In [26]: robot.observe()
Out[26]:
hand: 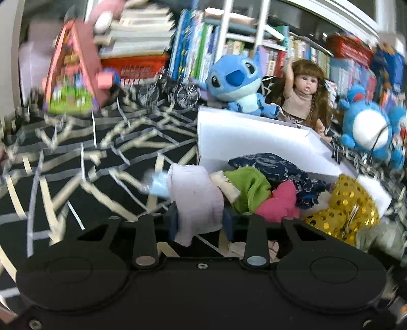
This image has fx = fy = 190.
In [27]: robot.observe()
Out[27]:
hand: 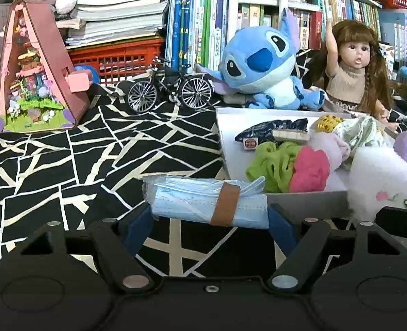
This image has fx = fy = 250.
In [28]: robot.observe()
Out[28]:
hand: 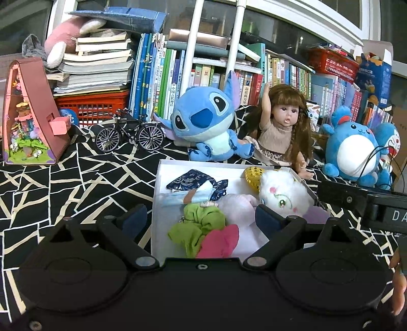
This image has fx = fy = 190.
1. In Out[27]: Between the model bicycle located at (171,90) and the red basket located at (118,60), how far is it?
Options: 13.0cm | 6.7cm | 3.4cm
13.0cm
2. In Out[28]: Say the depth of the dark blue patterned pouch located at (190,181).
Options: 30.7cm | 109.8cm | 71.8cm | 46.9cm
30.7cm
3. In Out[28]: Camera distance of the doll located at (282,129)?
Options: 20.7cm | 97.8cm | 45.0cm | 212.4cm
45.0cm
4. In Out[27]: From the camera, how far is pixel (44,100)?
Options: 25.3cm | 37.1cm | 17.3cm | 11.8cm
37.1cm
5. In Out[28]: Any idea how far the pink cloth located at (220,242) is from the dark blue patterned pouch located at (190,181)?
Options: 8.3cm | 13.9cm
13.9cm
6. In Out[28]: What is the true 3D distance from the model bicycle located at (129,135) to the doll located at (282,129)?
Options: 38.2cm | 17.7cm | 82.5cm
38.2cm
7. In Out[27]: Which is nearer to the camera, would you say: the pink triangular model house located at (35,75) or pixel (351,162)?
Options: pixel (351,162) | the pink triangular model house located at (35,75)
pixel (351,162)
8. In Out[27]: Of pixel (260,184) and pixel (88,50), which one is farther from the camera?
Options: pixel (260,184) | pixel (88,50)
pixel (88,50)
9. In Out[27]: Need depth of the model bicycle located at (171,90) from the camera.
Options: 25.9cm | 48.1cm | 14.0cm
48.1cm
